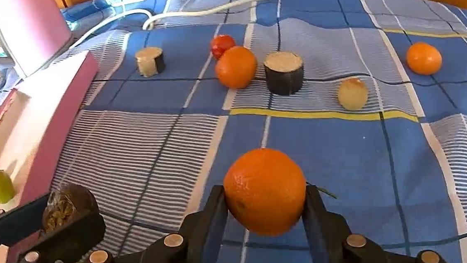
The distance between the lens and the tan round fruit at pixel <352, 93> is 19 centimetres.
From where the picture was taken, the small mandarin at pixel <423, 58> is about 21 centimetres away.
